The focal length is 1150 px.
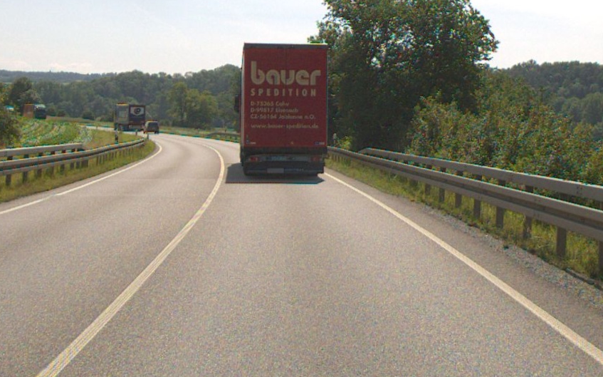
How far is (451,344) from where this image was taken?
8.12m

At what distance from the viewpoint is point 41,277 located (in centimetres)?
1152

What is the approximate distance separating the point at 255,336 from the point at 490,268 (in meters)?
4.61

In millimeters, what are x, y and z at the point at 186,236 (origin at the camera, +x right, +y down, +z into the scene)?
(-1582, 619, 15855)

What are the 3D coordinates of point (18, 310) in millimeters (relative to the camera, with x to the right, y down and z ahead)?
(-2316, 944, 9523)

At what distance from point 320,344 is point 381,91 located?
54.6 m

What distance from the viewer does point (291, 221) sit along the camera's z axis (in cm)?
1834

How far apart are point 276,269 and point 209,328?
3553 mm

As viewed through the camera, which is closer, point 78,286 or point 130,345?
point 130,345

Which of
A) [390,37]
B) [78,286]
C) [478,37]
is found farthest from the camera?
[390,37]

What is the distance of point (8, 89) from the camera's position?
2809 inches

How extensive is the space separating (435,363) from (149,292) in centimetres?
388

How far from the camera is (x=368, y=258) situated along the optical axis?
43.7 feet

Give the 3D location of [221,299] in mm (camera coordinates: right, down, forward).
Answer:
(-707, 933, 10277)

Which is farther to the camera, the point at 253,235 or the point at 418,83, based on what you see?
the point at 418,83

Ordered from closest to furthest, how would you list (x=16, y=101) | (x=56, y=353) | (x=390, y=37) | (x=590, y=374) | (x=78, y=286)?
(x=590, y=374)
(x=56, y=353)
(x=78, y=286)
(x=390, y=37)
(x=16, y=101)

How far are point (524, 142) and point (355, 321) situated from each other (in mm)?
26544

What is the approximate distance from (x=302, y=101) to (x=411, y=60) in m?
26.7

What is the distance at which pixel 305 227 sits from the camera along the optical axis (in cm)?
1714

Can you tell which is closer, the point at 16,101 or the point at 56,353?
the point at 56,353

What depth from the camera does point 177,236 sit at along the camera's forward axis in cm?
1575

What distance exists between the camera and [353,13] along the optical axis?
61.0 meters

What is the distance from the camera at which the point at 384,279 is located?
1148cm
